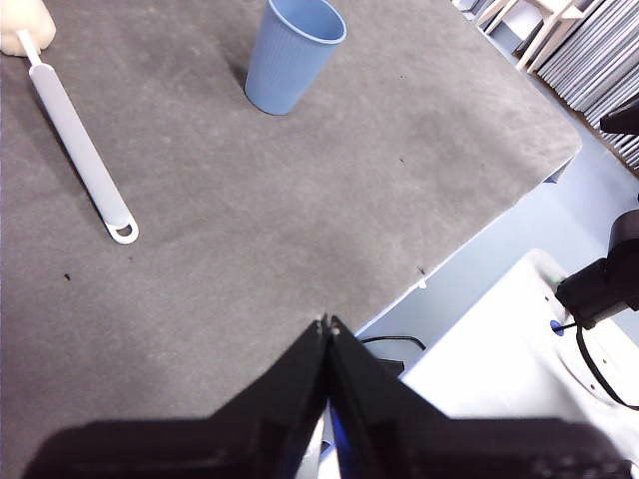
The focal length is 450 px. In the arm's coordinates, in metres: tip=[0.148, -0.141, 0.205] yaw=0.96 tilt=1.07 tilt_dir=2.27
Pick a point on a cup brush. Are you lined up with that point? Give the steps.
Cup brush: at (77, 142)
Going straight down, the gripper lands at: (188, 467)
Offset right in the picture: about -0.127 m
Offset up in the picture: about 0.210 m
Picture right, in the arm's axes = (cos(yaw), sin(yaw)) = (cos(0.96), sin(0.96)) = (0.574, 0.819)
Picture up, in the arm's axes = (-sin(yaw), cos(yaw)) = (-0.819, 0.574)
Move = offset right * picture right + offset up * picture up = -0.127 * (0.574, 0.819) + 0.210 * (-0.819, 0.574) = (-0.245, 0.017) m
Target = tip + move = (0.148, -0.141) + (-0.245, 0.017) = (-0.097, -0.124) m
Distance to move = sqrt((-0.245)^2 + 0.017^2) = 0.246 m
Lined up (within 0.02 m)? 0.246 >= 0.02, so no
